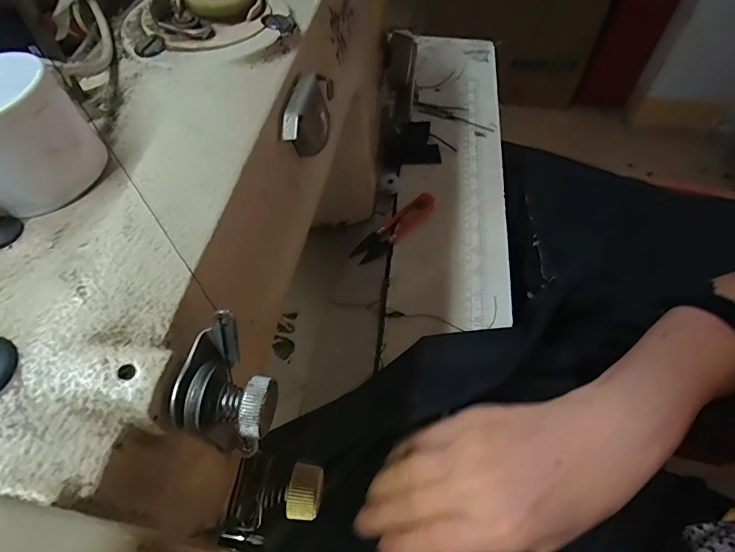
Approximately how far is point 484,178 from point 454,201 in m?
0.047

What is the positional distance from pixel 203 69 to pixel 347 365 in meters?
0.245

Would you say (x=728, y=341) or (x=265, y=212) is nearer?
(x=265, y=212)

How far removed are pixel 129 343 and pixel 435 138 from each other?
0.446 meters

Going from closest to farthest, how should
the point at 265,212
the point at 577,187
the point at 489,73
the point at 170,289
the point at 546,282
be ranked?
the point at 170,289 → the point at 265,212 → the point at 546,282 → the point at 489,73 → the point at 577,187

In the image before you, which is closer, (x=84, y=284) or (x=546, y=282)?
(x=84, y=284)

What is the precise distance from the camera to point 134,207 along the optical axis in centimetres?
12.4

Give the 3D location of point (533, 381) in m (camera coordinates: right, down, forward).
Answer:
(0.114, 0.072, 0.304)

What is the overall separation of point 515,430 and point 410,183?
297 millimetres

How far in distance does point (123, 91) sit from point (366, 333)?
25.5cm

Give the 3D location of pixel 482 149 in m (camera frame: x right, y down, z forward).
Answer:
(0.128, -0.141, 0.494)

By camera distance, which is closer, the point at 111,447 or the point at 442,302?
the point at 111,447

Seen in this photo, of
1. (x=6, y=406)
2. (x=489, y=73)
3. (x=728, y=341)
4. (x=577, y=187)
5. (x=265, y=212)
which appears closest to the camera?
(x=6, y=406)

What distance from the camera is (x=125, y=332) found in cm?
10.5

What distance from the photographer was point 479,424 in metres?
0.242

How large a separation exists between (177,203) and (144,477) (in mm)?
72

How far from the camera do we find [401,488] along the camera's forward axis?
24.4cm

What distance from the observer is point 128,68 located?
163mm

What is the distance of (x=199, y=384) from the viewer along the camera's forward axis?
0.338 feet

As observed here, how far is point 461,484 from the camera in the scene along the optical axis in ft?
0.735

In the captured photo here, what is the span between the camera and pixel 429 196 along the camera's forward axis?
44.0 centimetres

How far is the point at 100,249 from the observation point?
115 mm

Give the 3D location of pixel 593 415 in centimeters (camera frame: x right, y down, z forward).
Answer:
(12.0, 7.4, 23.5)
